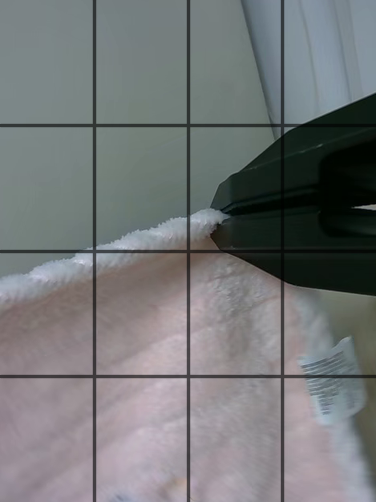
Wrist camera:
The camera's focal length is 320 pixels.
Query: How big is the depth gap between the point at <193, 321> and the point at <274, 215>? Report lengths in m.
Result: 0.029 metres
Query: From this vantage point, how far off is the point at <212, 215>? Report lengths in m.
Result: 0.085 metres
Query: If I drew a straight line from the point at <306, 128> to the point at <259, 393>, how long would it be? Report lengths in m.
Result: 0.084 metres
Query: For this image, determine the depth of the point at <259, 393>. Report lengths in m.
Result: 0.105 metres
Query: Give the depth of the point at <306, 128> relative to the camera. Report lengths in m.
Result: 0.066 metres
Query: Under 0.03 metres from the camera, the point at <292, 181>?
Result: No
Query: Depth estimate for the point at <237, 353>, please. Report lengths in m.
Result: 0.102 metres
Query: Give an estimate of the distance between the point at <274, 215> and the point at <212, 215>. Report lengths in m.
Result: 0.021 metres
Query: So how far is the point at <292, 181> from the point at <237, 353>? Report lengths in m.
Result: 0.061 metres
